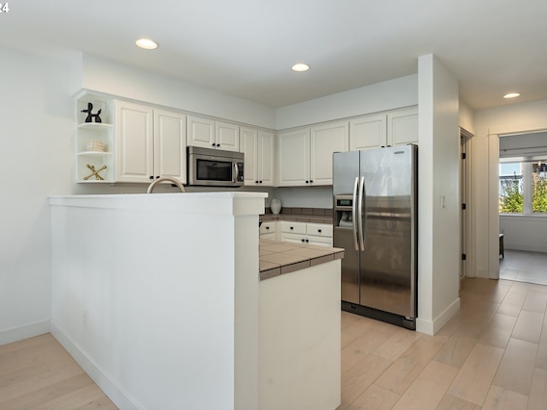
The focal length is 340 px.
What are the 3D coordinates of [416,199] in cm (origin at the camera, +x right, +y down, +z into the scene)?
(127, -5, 300)

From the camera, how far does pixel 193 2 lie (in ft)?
6.88

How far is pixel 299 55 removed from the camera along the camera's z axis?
2.92 metres

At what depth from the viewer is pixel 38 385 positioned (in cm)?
215

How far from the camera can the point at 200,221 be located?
1.34 meters

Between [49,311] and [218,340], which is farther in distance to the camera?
[49,311]

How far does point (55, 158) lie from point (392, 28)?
300 cm

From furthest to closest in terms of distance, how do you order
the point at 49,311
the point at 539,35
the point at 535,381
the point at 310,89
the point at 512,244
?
the point at 512,244 → the point at 310,89 → the point at 49,311 → the point at 539,35 → the point at 535,381

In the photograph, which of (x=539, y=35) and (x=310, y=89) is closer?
(x=539, y=35)

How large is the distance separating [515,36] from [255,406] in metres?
3.05

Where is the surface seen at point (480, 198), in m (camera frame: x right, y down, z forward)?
(2.94, -0.09, 4.81)

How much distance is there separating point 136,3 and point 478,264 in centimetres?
517

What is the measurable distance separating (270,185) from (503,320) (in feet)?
9.81

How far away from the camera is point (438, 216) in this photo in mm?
3045

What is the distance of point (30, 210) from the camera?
2.90 meters

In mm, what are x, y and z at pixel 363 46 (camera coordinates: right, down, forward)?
(729, -1283, 2738)

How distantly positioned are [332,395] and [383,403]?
35 cm

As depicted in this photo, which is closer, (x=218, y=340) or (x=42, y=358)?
(x=218, y=340)

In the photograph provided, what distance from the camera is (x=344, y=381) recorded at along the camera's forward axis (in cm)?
214

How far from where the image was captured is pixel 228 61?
9.94 feet

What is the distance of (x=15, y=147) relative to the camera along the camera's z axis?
2.82 meters

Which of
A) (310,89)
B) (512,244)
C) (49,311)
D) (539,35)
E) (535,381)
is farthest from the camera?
(512,244)

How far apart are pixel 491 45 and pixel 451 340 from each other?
2405mm
